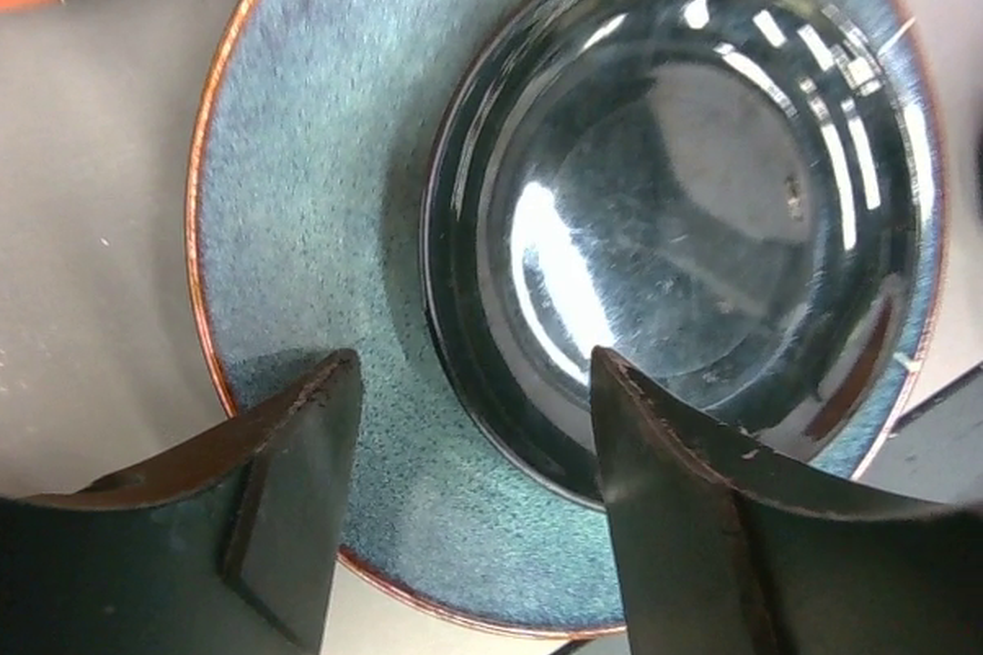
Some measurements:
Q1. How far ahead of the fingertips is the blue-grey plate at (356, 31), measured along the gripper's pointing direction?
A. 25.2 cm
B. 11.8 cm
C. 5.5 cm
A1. C.

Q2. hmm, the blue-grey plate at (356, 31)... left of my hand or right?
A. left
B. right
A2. A.

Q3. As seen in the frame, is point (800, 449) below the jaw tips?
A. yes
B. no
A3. A.

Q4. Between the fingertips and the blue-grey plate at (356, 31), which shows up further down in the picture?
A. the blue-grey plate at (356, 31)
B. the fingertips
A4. B.

